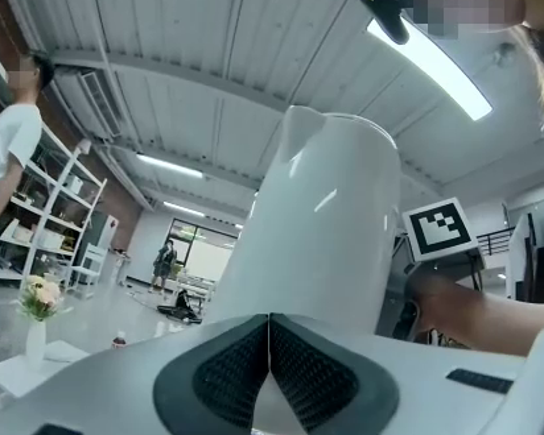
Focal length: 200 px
point (329, 90) depth estimate: 1.82 meters
point (106, 265) depth estimate: 4.13 meters
point (128, 241) depth estimate: 5.55 meters
